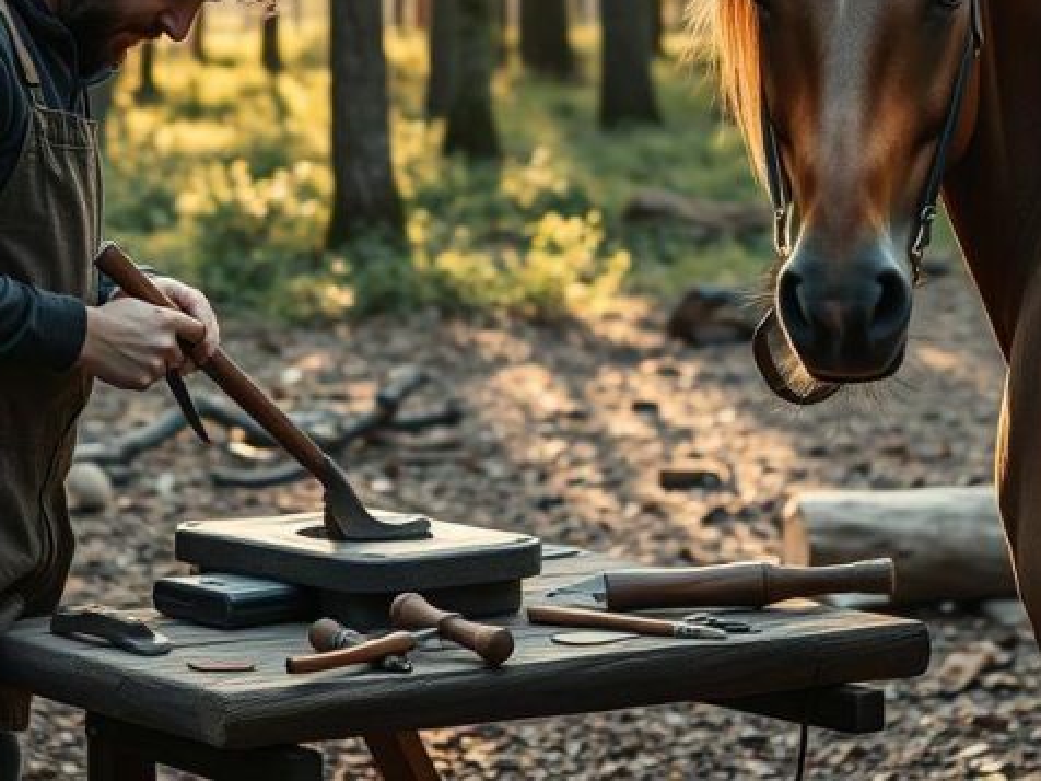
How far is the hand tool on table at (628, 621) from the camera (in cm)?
373.0
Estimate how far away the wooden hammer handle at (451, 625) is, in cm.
349.2
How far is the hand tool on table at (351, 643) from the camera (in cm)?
341.0
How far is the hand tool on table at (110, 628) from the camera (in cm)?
359.3
